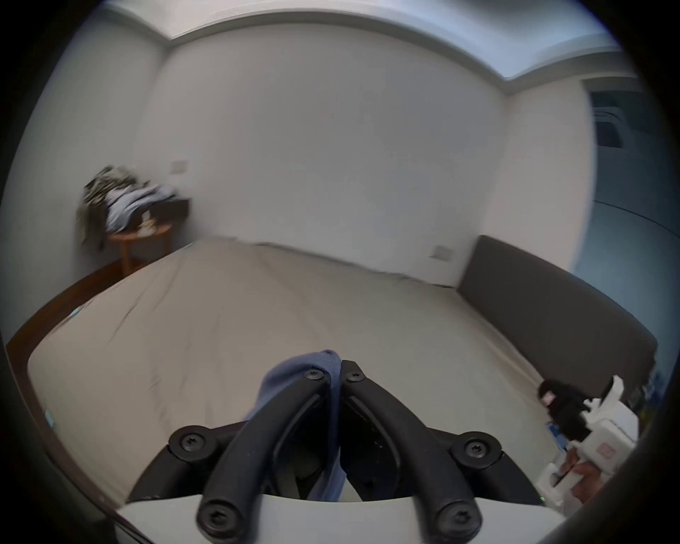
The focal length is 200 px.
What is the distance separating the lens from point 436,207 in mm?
1287

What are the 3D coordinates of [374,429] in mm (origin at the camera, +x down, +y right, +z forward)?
(56, 12, 58)

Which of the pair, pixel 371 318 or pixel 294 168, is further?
pixel 294 168

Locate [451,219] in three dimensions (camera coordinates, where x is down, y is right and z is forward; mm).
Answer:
(-396, 823, 1316)

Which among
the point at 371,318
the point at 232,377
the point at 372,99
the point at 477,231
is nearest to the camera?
the point at 232,377

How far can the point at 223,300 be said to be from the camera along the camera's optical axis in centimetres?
68.3

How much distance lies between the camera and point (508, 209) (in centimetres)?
106.6

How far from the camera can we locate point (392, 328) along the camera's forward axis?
2.649 feet

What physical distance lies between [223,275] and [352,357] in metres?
0.68

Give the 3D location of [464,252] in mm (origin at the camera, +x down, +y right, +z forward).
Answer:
(-163, 983, 1402)

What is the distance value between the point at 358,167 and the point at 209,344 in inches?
49.21

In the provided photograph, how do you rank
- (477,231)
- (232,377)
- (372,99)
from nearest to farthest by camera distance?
(232,377) < (372,99) < (477,231)

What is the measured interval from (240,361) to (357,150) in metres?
1.30

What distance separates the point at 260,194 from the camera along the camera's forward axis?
1.25m

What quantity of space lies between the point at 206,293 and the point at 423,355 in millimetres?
880

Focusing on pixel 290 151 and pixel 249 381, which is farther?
pixel 290 151

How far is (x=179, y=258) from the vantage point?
2.831 ft

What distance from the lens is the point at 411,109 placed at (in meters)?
1.03

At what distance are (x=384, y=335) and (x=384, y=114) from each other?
1337 mm

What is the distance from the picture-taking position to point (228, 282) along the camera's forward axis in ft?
2.65

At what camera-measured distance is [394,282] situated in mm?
1326

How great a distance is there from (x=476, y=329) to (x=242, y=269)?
4.321ft
